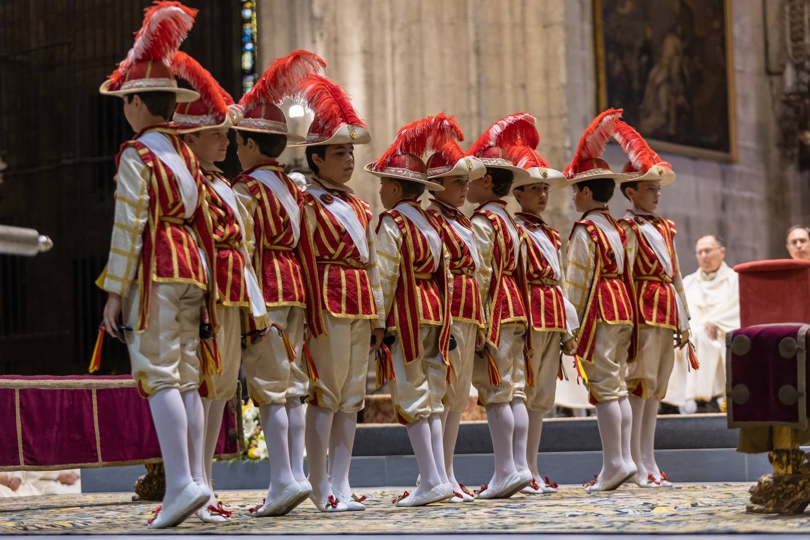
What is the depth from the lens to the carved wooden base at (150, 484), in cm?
1396.1
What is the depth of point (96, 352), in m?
9.531
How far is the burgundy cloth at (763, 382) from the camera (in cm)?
953.9
